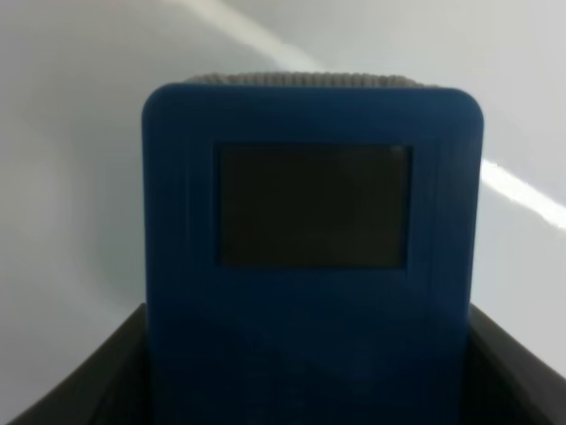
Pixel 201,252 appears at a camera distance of 104 millimetres.
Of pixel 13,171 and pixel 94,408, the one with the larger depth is pixel 13,171.
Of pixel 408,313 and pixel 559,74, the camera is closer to pixel 408,313.
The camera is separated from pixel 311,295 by 106 millimetres.
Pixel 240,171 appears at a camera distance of 103 millimetres.
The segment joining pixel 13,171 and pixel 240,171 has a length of 135 millimetres.
